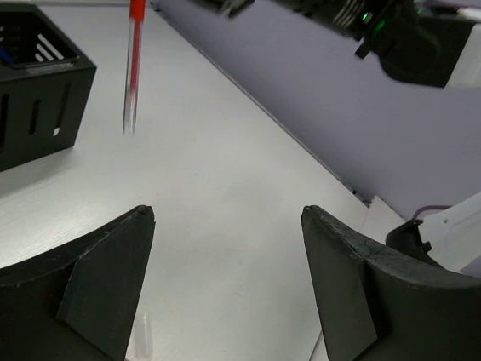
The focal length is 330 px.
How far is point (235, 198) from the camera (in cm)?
52.6
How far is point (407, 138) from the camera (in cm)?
68.7
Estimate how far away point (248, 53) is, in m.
0.79
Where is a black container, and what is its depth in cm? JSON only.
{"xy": [25, 106], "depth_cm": 31.4}
